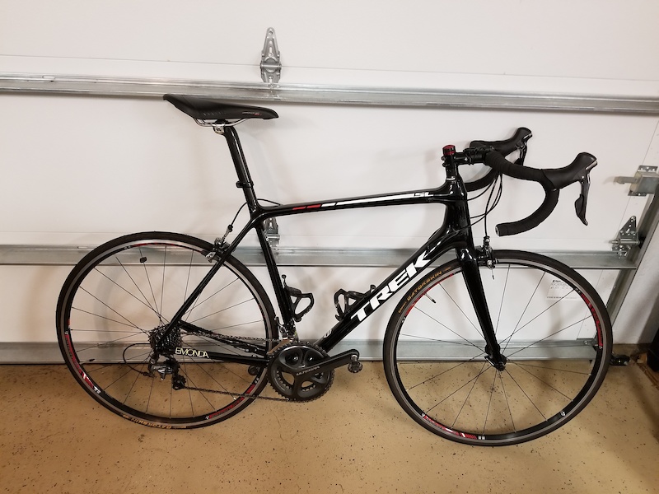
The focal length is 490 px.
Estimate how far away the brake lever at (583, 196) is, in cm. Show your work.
Edge pixels: (587, 173), (585, 225)
Real span ≈ 11.9 cm
Span in the image = √((587 − 585)² + (225 − 173)²) = 52 px
Depth = focal length × real span / span in the image = 490 × 11.9 / 52 = 112.1 cm
